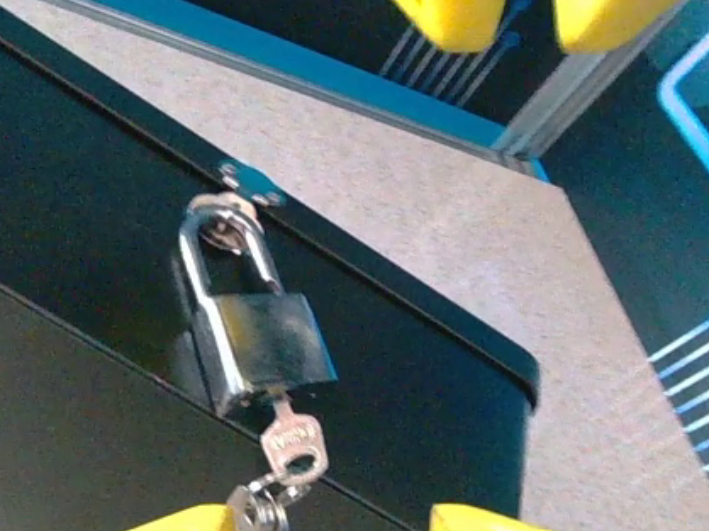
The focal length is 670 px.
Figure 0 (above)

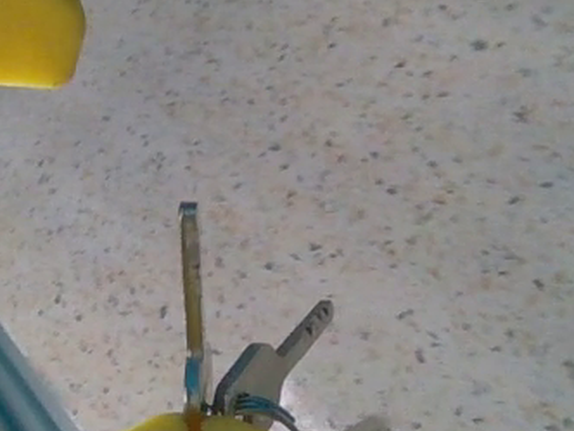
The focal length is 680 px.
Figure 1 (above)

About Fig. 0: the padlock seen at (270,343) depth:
16 cm
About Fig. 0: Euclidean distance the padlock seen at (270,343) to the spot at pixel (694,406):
55 cm
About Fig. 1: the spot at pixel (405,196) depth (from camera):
20 cm
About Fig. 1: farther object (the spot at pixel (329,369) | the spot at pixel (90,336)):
the spot at pixel (90,336)
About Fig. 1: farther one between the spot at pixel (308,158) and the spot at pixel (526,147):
the spot at pixel (308,158)
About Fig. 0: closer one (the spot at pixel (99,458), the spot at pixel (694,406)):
the spot at pixel (99,458)
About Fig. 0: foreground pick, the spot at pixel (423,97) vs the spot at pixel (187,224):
the spot at pixel (187,224)
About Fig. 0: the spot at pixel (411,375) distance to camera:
20 cm
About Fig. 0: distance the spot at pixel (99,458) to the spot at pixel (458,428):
11 cm
